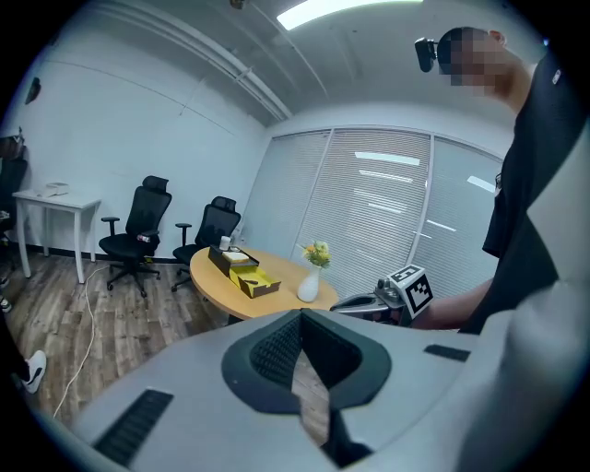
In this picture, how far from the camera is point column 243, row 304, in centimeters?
Looks like 49.7 centimeters.

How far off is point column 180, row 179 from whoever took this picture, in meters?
Around 1.445 meters.

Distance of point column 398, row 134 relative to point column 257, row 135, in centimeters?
I'd say 210.3 centimeters.

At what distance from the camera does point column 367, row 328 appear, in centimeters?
Around 6.8 centimeters.

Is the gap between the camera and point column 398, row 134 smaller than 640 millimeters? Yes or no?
No.

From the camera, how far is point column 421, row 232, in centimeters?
It's 88.7 centimeters away.

